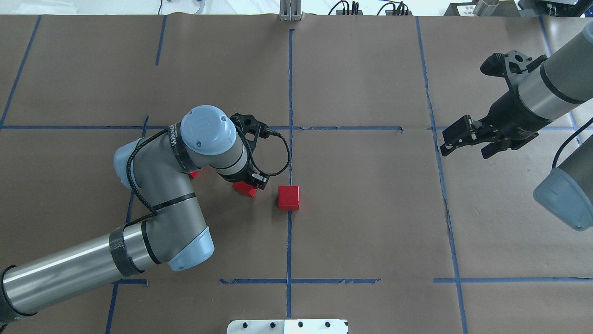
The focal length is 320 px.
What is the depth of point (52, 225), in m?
0.795
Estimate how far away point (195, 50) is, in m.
0.986
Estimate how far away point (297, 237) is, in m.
0.793
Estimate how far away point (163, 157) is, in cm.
50.3
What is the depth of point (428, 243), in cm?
79.1
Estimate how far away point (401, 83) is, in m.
0.950
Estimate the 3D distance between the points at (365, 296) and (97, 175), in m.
0.736
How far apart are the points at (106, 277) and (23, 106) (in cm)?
72.5
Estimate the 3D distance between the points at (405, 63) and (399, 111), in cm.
16.7
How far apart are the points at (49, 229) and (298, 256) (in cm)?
61.2
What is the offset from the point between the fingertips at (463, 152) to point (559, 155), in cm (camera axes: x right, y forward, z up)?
12.2, -8.0, -0.7
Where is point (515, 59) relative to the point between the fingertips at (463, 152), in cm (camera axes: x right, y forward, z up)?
2.1, -12.0, 14.1
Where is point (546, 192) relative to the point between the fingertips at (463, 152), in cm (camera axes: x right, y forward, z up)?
0.3, -20.6, -6.1
